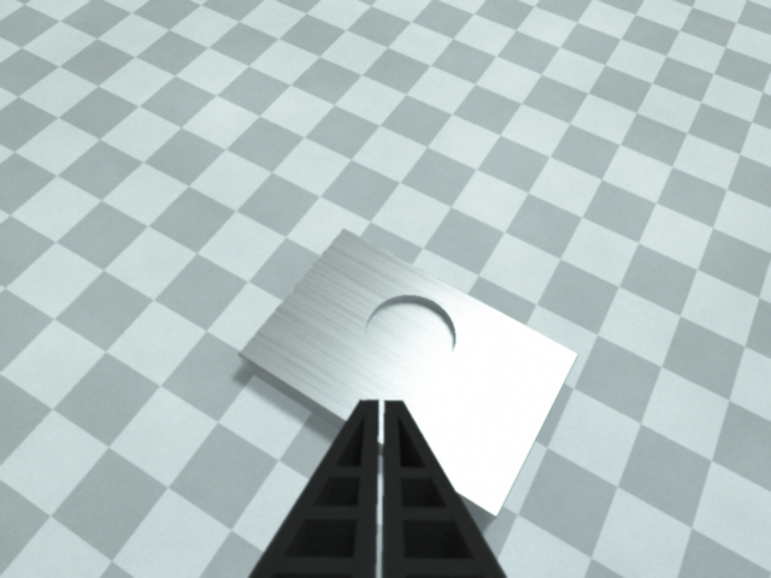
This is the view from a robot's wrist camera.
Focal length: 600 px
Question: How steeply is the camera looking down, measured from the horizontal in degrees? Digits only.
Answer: 59

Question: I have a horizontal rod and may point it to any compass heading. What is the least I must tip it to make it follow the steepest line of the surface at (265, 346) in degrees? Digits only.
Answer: 0

